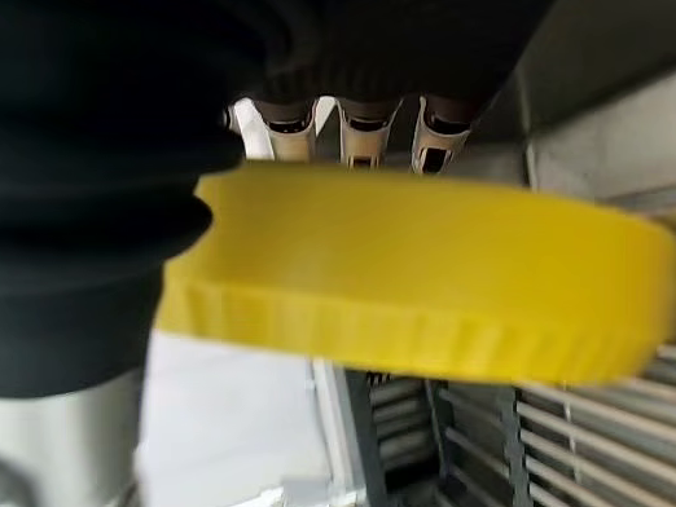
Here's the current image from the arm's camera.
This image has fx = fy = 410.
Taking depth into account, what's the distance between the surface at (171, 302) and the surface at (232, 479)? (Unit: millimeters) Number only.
421
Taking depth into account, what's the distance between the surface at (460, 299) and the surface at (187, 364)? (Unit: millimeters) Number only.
414
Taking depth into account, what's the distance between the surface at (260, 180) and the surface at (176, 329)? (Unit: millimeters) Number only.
58
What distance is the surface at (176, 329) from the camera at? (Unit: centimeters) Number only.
13
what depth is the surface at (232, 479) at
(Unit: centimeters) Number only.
45
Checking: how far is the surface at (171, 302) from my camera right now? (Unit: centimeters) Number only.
12
